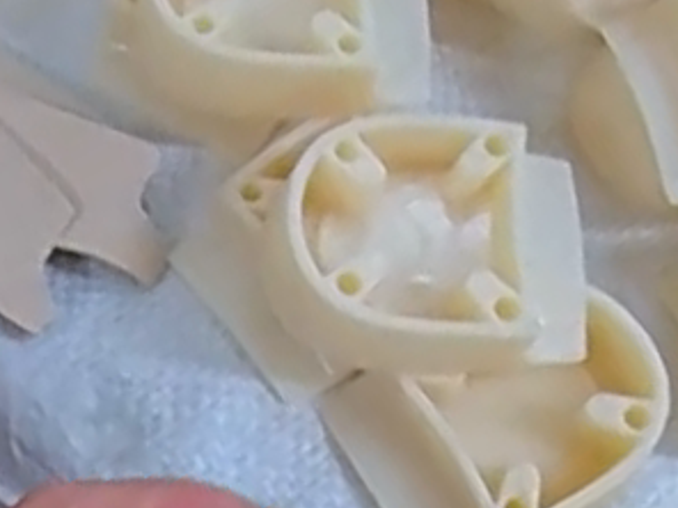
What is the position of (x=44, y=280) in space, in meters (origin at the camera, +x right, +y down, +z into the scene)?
(-0.062, 0.006, 0.274)

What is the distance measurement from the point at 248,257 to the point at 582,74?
0.10 meters

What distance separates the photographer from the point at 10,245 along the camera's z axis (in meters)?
0.27

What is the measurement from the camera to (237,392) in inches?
10.89

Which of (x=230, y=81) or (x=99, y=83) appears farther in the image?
(x=99, y=83)

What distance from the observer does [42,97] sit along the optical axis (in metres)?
0.30

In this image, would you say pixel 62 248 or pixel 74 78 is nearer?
pixel 62 248

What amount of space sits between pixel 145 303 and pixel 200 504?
88mm

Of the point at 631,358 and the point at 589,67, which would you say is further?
the point at 589,67

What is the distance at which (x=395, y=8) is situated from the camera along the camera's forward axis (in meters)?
0.28

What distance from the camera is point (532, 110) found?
324 mm

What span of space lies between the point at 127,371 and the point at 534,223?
0.293ft

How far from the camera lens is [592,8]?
0.981ft

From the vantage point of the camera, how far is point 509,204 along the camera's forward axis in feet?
0.87

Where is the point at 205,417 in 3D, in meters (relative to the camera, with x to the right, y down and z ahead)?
(-0.028, 0.034, 0.273)

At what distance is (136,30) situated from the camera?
0.29 metres

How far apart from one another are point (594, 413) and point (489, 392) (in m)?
0.02

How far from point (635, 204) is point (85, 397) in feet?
0.43

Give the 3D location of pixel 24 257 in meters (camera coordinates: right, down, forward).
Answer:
(-0.066, 0.001, 0.272)

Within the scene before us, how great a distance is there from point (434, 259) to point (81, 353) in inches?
3.02

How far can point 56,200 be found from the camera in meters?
0.28
